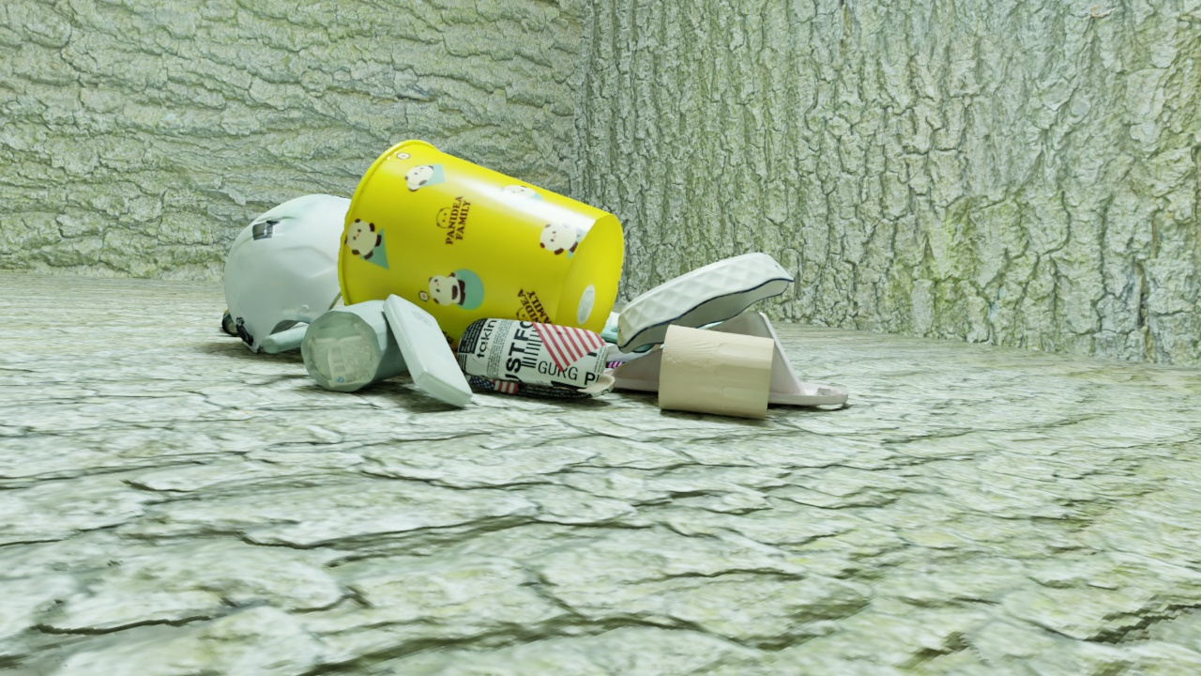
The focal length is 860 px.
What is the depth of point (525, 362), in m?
0.843
